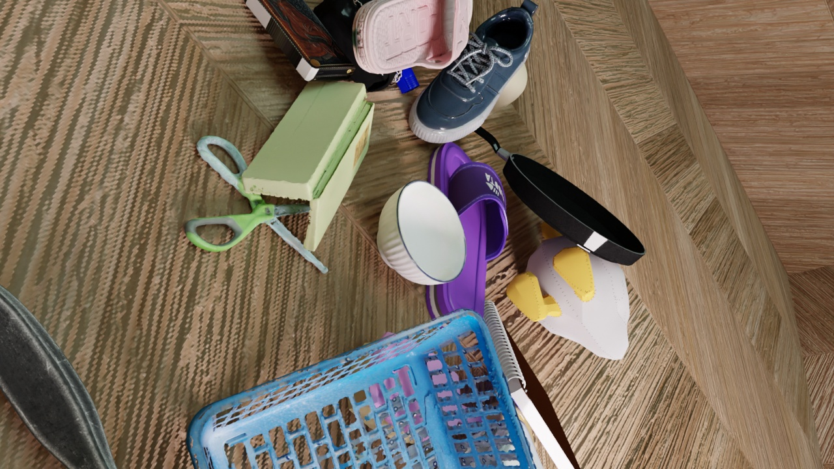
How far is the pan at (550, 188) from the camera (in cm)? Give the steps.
Edges: (475, 132), (642, 257)
Real span parallel to the image plane ≈ 29.2 cm
Span in the image = √((642 − 475)² + (257 − 132)²) = 209 px
Focal length ≈ 600 px
Distance from the camera = focal length × real span / span in the image = 600 × 29.2 / 209 = 83.8 cm
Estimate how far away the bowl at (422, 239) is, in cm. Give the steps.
Edges: (421, 180), (421, 285)
Real span parallel to the image plane ≈ 11.7 cm
Span in the image = 285 − 180 = 105 px
Distance from the camera = focal length × real span / span in the image = 600 × 11.7 / 105 = 66.9 cm
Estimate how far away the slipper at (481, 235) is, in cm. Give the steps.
Edges: (451, 142), (447, 314)
Real span parallel to the image plane ≈ 21.9 cm
Span in the image = √((451 − 447)² + (314 − 142)²) = 172 px
Distance from the camera = focal length × real span / span in the image = 600 × 21.9 / 172 = 76.4 cm
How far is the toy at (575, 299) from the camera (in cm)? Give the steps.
Edges: (509, 282), (627, 348)
Real span parallel to the image plane ≈ 19.9 cm
Span in the image = √((627 − 509)² + (348 − 282)²) = 135 px
Distance from the camera = focal length × real span / span in the image = 600 × 19.9 / 135 = 88.4 cm
